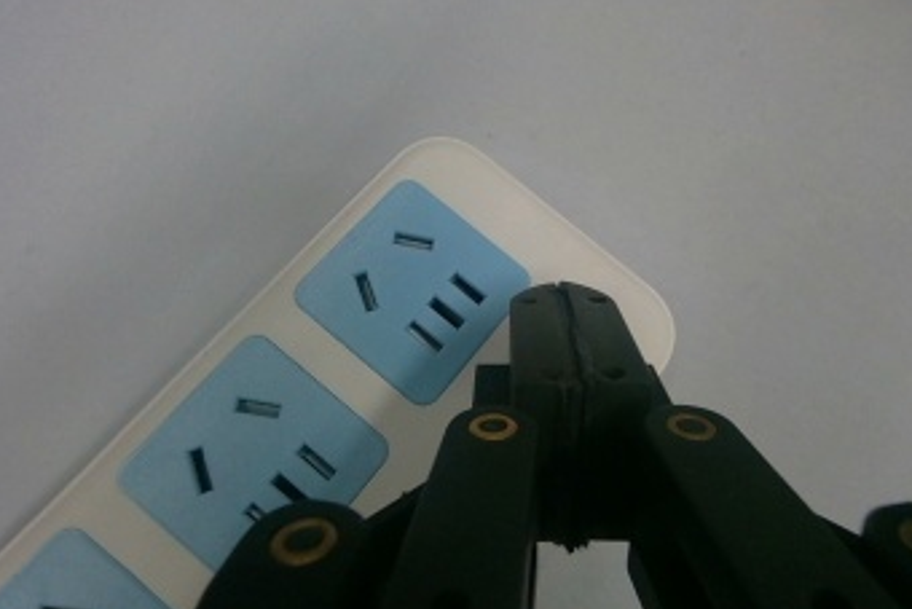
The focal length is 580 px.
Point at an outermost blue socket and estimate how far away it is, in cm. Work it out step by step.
Pixel: (411, 293)
Endpoints: (347, 234), (478, 345)
Apparent size = sqrt((478 - 347)^2 + (345 - 234)^2) = 172 px
Real size: about 3.4 cm
Depth = focal length * real size / apparent size = 580 * 3.4 / 172 = 11.5 cm
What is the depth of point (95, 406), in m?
0.13
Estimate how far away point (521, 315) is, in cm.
9.5
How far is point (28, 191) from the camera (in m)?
0.14
